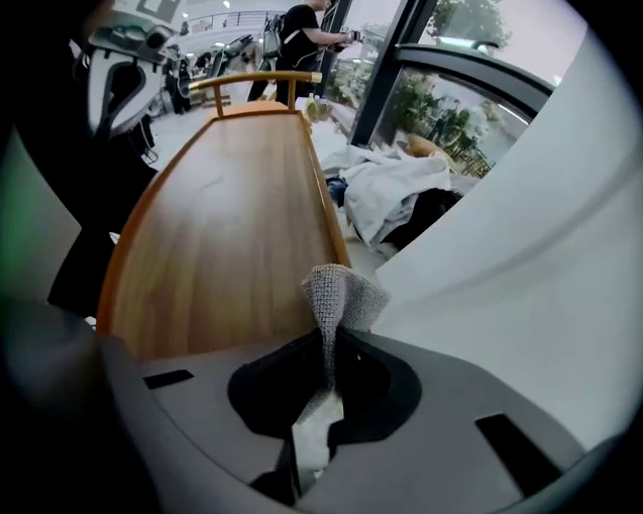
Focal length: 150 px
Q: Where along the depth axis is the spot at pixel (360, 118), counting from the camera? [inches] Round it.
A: 28 in
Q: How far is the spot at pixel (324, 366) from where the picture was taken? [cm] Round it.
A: 10 cm
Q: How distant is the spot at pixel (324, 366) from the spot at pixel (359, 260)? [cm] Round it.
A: 40 cm
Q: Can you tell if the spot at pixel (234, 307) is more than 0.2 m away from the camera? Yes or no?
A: No
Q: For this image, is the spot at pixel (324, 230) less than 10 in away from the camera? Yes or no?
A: Yes
